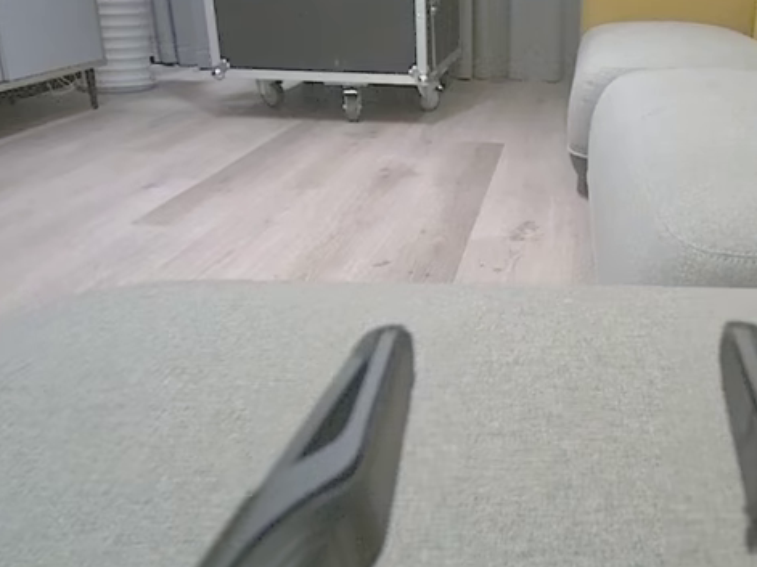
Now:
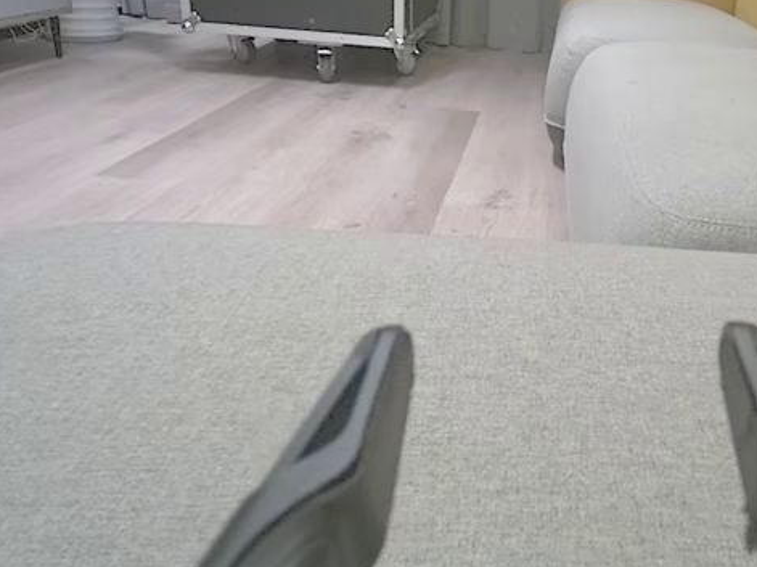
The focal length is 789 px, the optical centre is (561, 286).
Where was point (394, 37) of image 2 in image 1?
[418, 75]
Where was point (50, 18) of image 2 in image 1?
[85, 71]
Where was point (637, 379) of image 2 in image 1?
[660, 430]
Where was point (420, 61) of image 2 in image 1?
[444, 96]
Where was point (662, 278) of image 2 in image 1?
[685, 321]
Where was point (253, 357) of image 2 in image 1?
[284, 420]
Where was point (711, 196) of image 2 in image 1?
[733, 229]
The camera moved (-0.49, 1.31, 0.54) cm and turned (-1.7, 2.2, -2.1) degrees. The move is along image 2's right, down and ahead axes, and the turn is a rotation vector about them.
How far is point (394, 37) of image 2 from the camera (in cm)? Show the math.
Same point in image 1: (418, 75)
Lens distortion: small
Without the rotation = (418, 75) rotated by (1.7, -2.2, 2.1) degrees = (394, 42)
Shift in y = 42 - 37 = 5 px, too small to triangulate
Depth ~ 255.5 cm
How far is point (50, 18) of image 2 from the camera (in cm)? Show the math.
Same point in image 1: (85, 71)
Lens distortion: too large to triangulate
Depth ~ 257.9 cm
